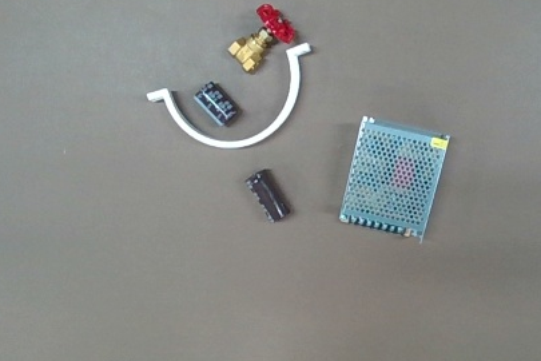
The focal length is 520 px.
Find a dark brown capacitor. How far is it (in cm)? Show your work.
Position in the image: (266, 194)
Edges: (254, 172), (283, 217)
Size in the image = √((283 - 254)² + (217 - 172)²) = 54 px
Real size ≈ 6.4 cm
Depth = focal length × real size / size in the image = 520 × 6.4 / 54 = 61.6 cm
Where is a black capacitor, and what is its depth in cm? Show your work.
Position in the image: (215, 103)
Edges: (201, 88), (232, 119)
Size in the image = √((232 - 201)² + (119 - 88)²) = 44 px
Real size ≈ 5.0 cm
Depth = focal length × real size / size in the image = 520 × 5.0 / 44 = 59.1 cm
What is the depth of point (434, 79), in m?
0.610
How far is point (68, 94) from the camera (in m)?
0.629
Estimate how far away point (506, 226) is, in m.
0.637
